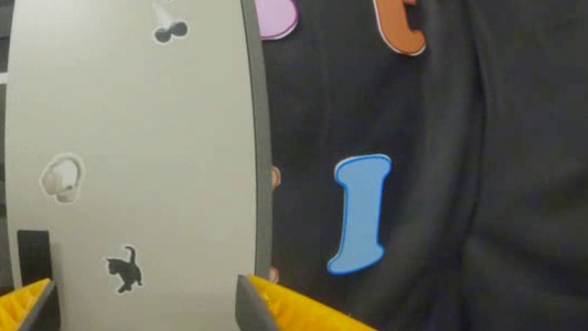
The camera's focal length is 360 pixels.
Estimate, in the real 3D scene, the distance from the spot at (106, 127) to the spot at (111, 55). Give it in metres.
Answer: 0.080 m
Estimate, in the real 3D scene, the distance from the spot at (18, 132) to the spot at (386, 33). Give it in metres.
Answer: 0.760 m
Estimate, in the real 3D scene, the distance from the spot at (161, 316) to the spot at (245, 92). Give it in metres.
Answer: 0.263 m
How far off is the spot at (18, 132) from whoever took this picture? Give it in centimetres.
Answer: 24.3 cm
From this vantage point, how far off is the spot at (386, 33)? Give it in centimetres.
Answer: 75.1 cm
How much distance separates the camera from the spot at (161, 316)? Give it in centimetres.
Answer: 29.9 cm
